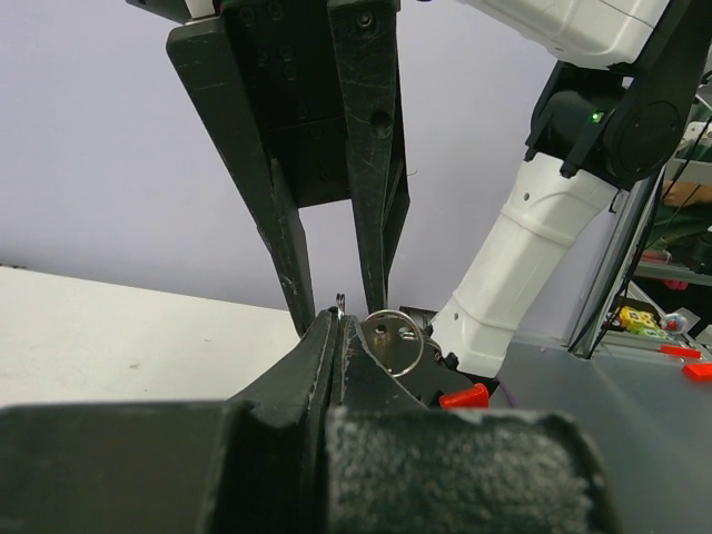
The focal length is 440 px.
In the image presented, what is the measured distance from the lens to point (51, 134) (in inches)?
26.86

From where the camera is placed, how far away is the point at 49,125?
67.6cm

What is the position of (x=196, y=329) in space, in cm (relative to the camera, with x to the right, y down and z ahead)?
(-23.2, 8.5, 64.5)

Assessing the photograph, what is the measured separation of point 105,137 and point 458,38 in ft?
1.791

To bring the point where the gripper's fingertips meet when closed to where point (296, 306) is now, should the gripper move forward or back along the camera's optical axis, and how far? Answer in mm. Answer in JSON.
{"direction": "forward", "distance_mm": 27}

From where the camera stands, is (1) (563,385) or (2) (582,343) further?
(2) (582,343)

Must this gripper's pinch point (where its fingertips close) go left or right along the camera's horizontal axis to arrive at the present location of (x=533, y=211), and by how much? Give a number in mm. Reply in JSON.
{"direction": "right", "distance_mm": 150}

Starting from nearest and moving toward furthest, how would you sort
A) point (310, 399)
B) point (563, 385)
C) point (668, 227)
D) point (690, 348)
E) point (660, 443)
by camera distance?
point (310, 399)
point (660, 443)
point (563, 385)
point (690, 348)
point (668, 227)

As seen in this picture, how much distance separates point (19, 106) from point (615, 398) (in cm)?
99.1

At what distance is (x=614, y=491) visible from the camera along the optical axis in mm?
475

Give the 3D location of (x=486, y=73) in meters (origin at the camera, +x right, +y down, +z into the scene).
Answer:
(0.180, -0.269, 0.589)

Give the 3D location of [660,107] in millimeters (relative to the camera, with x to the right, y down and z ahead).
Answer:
(212, -114, 299)

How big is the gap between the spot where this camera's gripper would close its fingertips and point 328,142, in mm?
74

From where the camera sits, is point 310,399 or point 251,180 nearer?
point 310,399

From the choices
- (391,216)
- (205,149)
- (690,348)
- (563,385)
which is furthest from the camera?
(690,348)

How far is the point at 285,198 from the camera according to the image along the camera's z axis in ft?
0.568

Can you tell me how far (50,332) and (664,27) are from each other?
73.8 centimetres

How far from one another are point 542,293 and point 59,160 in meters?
0.810

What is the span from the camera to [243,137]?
163 millimetres

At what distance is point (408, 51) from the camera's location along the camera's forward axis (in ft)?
1.921

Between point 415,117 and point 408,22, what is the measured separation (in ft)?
0.394

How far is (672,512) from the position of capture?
0.461 metres

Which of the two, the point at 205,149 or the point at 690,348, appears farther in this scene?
the point at 690,348

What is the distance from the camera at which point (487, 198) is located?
664mm

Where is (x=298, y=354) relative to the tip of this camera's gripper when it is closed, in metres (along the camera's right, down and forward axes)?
(-0.008, 0.003, -0.045)

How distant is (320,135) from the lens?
0.174m

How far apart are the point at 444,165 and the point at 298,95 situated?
515mm
